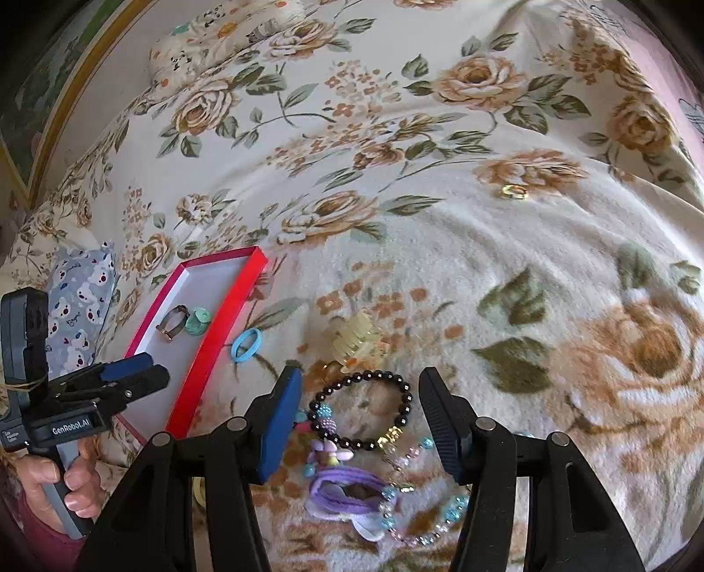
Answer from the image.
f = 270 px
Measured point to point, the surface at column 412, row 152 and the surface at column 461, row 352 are 33.7 centimetres apart.
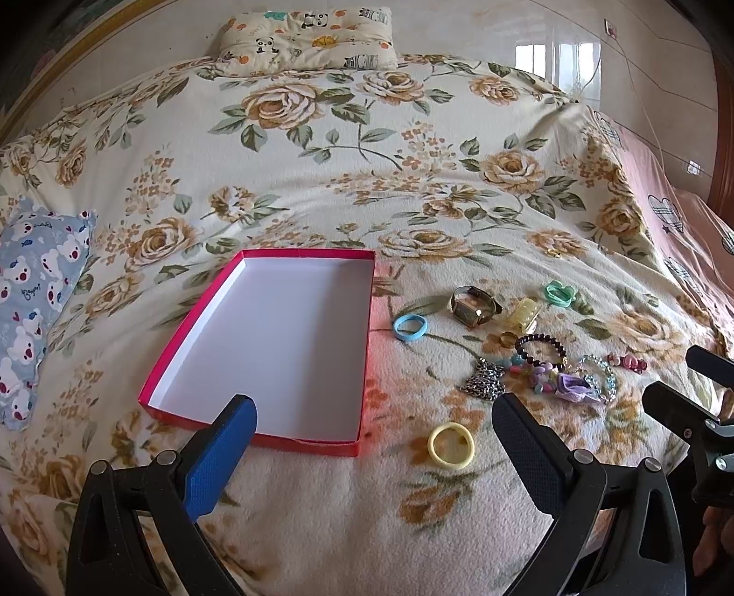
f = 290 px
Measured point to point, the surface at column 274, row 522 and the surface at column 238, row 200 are 58.0 centimetres apart.
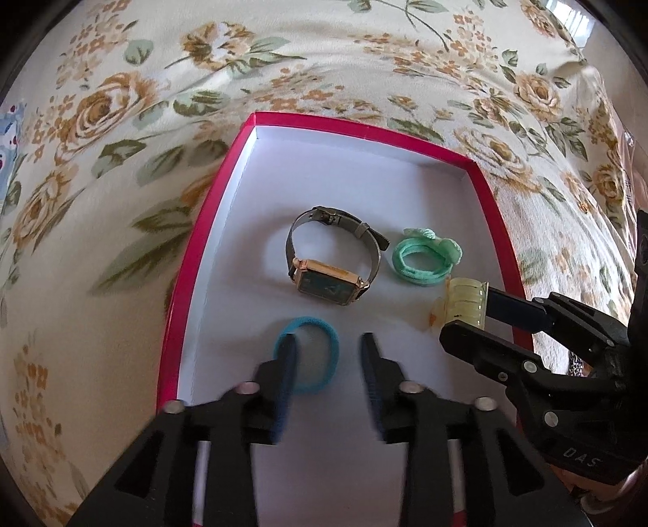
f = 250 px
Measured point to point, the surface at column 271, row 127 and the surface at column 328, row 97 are 10.7 centimetres apart.
